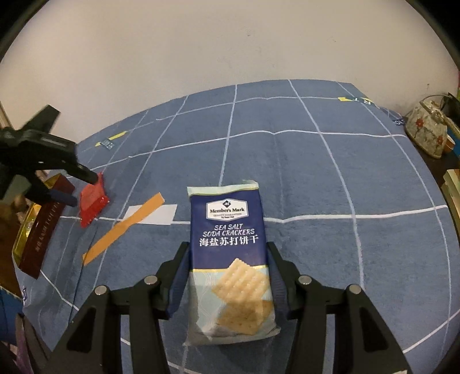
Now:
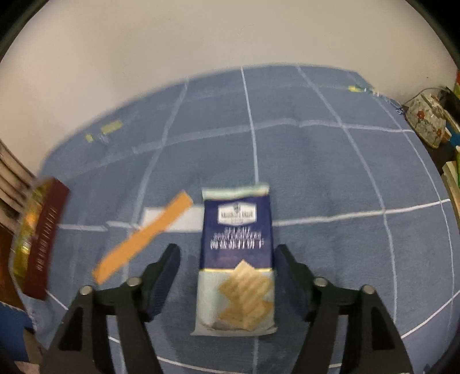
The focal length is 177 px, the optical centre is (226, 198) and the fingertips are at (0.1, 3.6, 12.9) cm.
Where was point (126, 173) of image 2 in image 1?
[121, 174]
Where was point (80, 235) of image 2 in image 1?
[76, 223]
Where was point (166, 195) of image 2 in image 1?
[146, 194]
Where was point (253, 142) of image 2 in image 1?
[225, 148]
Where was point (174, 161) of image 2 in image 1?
[159, 165]
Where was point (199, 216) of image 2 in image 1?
[170, 214]
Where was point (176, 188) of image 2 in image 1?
[156, 188]
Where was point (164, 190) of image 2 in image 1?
[145, 190]
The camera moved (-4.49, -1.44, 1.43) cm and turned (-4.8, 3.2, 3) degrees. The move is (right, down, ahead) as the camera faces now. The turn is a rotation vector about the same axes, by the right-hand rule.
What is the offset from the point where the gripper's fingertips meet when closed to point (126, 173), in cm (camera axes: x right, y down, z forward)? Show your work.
In image 1: (121, 174)
Lens distortion: too large to triangulate
Depth by eye ≈ 21.6 cm
Right of the camera ≈ -13.9 cm
Down from the camera ≈ -3.5 cm
Offset = (right, down, depth) - fingertips = (-13.9, -3.5, 21.6) - (0.1, 3.6, 12.9) = (-14.0, -7.1, 8.7) cm
Between the fingers? no
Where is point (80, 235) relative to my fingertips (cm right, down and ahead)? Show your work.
In image 1: (76, 223)
Lens distortion: too large to triangulate
Depth by eye ≈ 18.2 cm
Right of the camera ≈ -20.7 cm
Down from the camera ≈ 5.1 cm
Offset = (right, down, depth) - fingertips = (-20.7, 5.1, 18.2) - (0.1, 3.6, 12.9) = (-20.8, 1.5, 5.3) cm
Between the fingers? no
